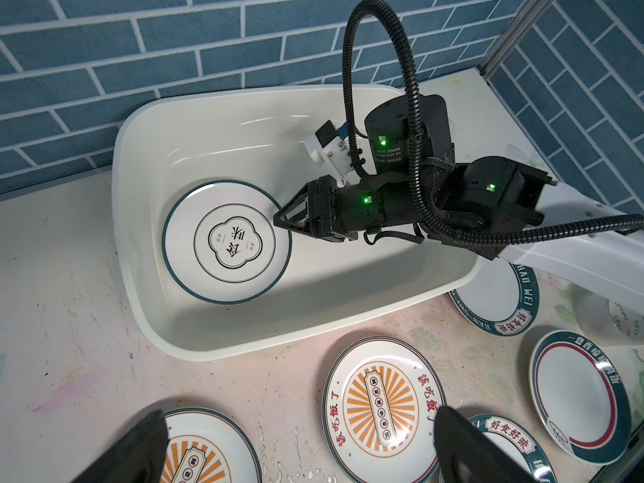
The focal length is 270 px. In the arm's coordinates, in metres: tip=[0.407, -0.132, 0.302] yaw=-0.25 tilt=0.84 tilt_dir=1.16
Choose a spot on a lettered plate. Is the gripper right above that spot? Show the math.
Lettered plate: pixel (211, 453)
Where the gripper would land: (255, 385)
Error right in the image ≈ -0.049 m
Error up in the image ≈ -0.070 m
Image right, in the arm's axes = (cos(yaw), sin(yaw)) = (cos(-0.25), sin(-0.25)) = (0.969, -0.247)
Image up, in the arm's axes = (-sin(yaw), cos(yaw)) = (0.247, 0.969)
Move = error right · image right + error up · image up = -0.049 · (0.969, -0.247) + (-0.070) · (0.247, 0.969) = (-0.065, -0.056) m
New position = tip + move = (0.407, -0.132) + (-0.065, -0.056) = (0.342, -0.188) m
Distance to move = √((-0.065)² + (-0.056)²) = 0.086 m
Lined up (within 0.02 m)? 0.086 ≥ 0.02, so no
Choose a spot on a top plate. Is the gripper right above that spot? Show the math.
Top plate: pixel (227, 254)
Where the gripper would land: (255, 385)
Error right in the image ≈ -0.050 m
Error up in the image ≈ 0.165 m
Image right, in the arm's axes = (cos(yaw), sin(yaw)) = (cos(-0.25), sin(-0.25)) = (0.969, -0.247)
Image up, in the arm's axes = (-sin(yaw), cos(yaw)) = (0.247, 0.969)
Move = error right · image right + error up · image up = -0.050 · (0.969, -0.247) + 0.165 · (0.247, 0.969) = (-0.008, 0.172) m
New position = tip + move = (0.407, -0.132) + (-0.008, 0.172) = (0.399, 0.040) m
Distance to move = √((-0.008)² + 0.172²) = 0.172 m
Lined up (within 0.02 m)? 0.172 ≥ 0.02, so no
